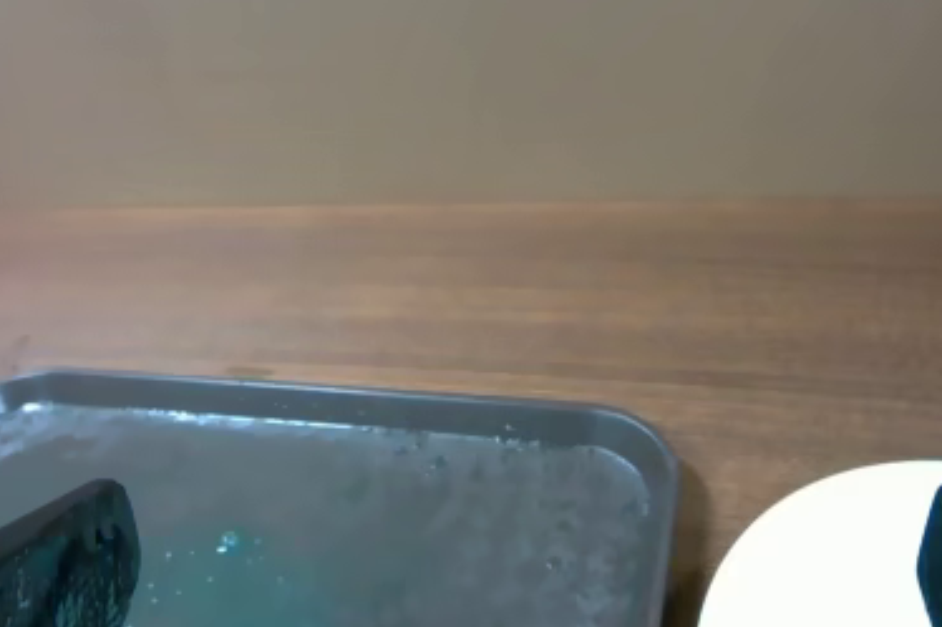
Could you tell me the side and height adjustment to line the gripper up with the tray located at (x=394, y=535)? left by 0.059 m, down by 0.195 m
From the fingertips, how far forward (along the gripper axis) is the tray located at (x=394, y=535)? around 0.188 m
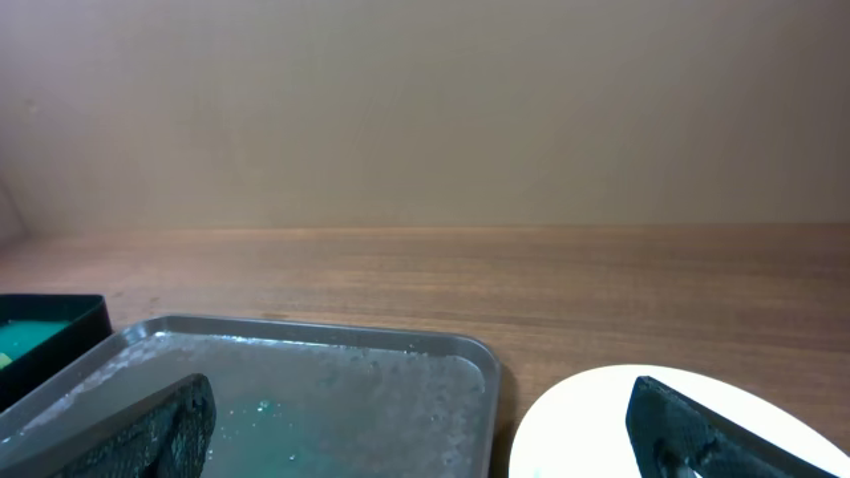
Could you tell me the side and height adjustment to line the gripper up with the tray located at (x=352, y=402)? left by 0.056 m, down by 0.194 m
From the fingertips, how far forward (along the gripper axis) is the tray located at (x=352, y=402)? around 0.188 m
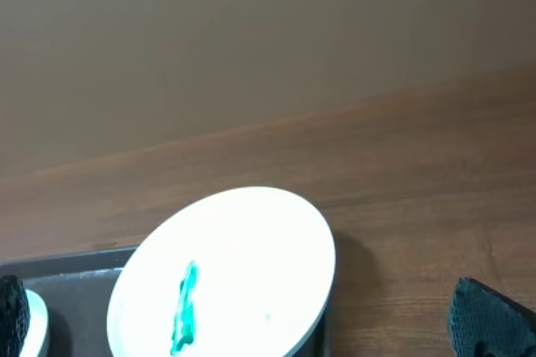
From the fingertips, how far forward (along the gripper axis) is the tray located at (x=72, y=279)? around 0.268 m
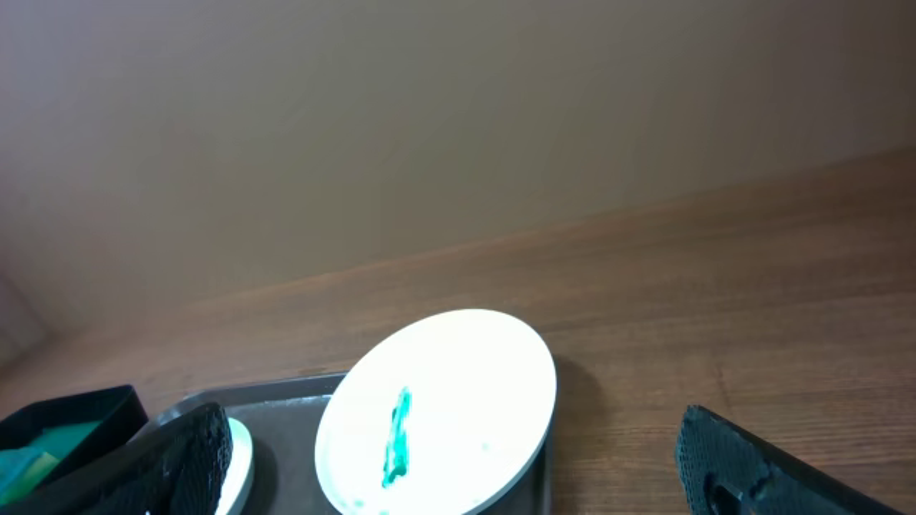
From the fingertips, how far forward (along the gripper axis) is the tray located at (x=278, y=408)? around 0.266 m
